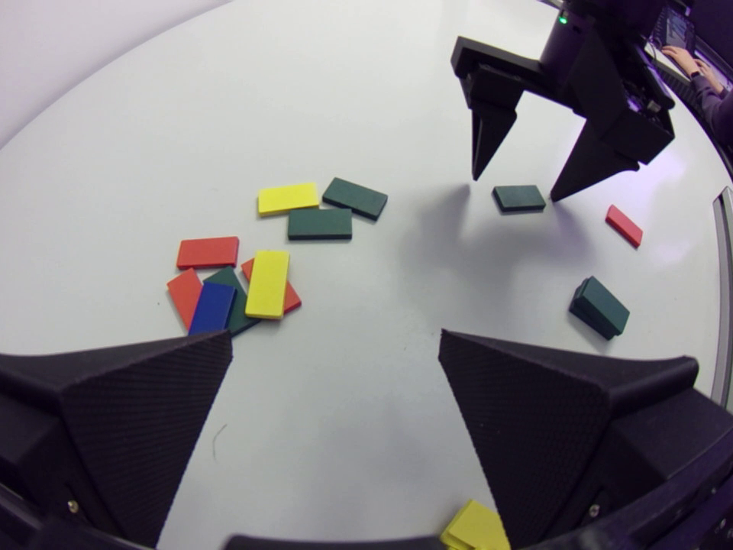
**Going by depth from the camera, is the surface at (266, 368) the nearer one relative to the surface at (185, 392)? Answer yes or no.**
No

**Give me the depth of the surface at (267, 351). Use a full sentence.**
Seen from the camera, the surface at (267, 351) lies at a depth of 18.8 centimeters.

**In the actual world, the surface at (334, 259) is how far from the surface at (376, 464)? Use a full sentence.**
A string stretched from the surface at (334, 259) to the surface at (376, 464) would measure 12.5 centimeters.

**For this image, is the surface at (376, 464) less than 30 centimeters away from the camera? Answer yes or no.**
Yes

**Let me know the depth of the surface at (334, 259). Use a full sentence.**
The camera sees the surface at (334, 259) at a depth of 21.9 centimeters.

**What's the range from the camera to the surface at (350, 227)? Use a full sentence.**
The distance from the camera to the surface at (350, 227) comes out to 22.5 centimeters.

